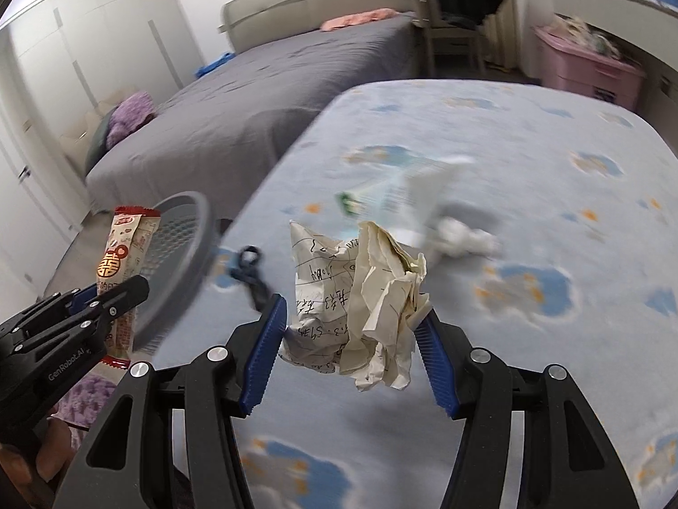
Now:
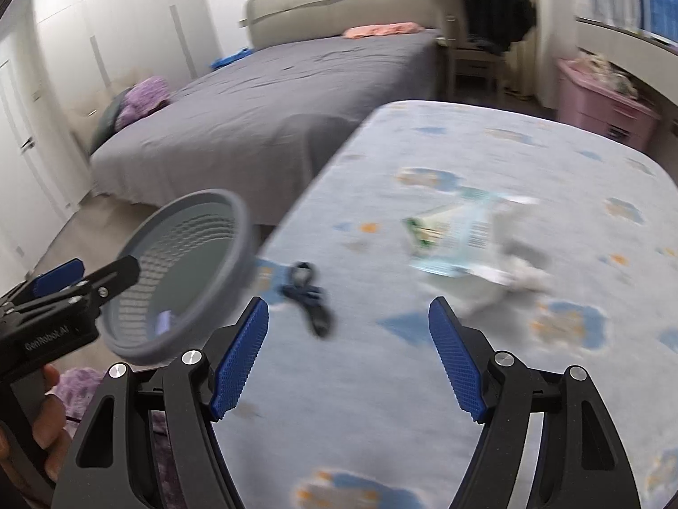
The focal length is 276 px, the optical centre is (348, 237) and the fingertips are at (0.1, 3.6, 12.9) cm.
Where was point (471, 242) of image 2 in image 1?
[386, 206]
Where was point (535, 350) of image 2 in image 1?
[481, 319]
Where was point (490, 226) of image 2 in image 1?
[405, 189]
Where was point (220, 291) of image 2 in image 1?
[180, 281]
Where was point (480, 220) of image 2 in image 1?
[395, 183]
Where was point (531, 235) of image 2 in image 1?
[478, 197]
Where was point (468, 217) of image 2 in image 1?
[387, 182]
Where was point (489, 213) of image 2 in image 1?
[404, 176]
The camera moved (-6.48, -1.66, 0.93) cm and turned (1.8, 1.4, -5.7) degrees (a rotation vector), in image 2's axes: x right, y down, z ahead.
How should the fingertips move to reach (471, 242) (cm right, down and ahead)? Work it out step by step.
Same point in image 1: (386, 206)
Lens distortion: too large to triangulate
Depth by eye ≈ 18.4 cm
Right of the camera ≈ 8.8 cm
Down from the camera ≈ 0.3 cm
Offset = (right, down, depth) - fingertips = (8.8, 0.3, 18.4) - (0.1, 3.6, 12.9) = (8.7, -3.3, 5.5) cm
Would the fingertips close on that exact spot? no
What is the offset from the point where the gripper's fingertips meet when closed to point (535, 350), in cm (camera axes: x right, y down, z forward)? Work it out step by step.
Same point in image 1: (481, 319)
Lens distortion: too large to triangulate
Depth by eye ≈ 16.7 cm
Right of the camera ≈ 14.7 cm
Down from the camera ≈ 8.8 cm
Offset = (right, down, depth) - fingertips = (14.7, 8.8, 16.7) - (0.1, 3.6, 12.9) = (14.6, 5.2, 3.8) cm
Would the fingertips close on that exact spot? no
